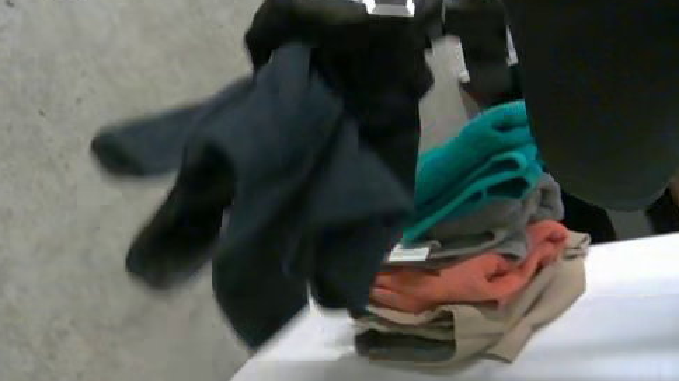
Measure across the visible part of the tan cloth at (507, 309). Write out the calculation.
True span ≈ 24.1 cm
Opposite edges: (376, 358), (584, 281)
Span in pixels = √((584 − 376)² + (358 − 281)²) = 222 px
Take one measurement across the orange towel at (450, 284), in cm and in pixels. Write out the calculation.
True span ≈ 20.8 cm
Opposite edges: (382, 306), (562, 250)
Span in pixels = √((562 − 382)² + (306 − 250)²) = 189 px
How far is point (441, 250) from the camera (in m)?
0.569
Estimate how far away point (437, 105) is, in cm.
154.1
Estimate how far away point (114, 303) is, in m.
0.692
